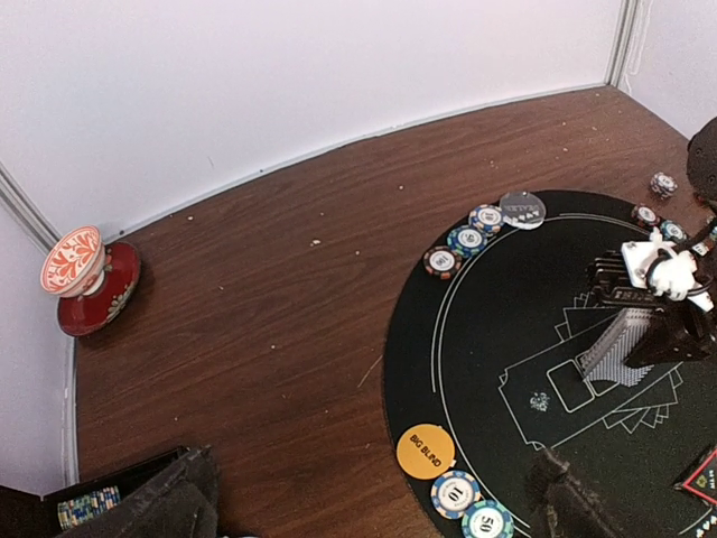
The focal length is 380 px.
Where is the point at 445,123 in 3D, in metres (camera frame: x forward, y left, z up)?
(0.581, -0.127, 0.259)

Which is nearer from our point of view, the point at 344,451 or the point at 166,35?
the point at 344,451

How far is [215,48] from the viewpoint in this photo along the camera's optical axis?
409mm

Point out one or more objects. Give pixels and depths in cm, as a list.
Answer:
- deck (616,348): 26.9 cm
- orange button (426,451): 29.4 cm

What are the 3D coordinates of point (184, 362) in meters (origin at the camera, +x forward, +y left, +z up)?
(0.375, 0.202, -0.089)

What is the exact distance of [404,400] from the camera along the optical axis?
1.071 feet

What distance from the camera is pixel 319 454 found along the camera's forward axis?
1.010 feet

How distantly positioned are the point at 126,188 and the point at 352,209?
36.2cm

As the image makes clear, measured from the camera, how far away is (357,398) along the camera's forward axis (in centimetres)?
33.5

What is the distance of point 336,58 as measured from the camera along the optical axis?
48.5 cm

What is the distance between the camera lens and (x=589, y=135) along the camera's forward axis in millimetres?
540

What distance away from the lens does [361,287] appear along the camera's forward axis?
1.335 ft

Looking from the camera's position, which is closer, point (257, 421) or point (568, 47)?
point (257, 421)

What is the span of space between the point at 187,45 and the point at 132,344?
38.8 cm

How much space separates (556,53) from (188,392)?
32.83 inches

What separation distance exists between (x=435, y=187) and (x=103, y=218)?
52.4 centimetres

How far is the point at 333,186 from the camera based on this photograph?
51.1 cm

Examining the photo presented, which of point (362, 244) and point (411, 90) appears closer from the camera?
point (362, 244)
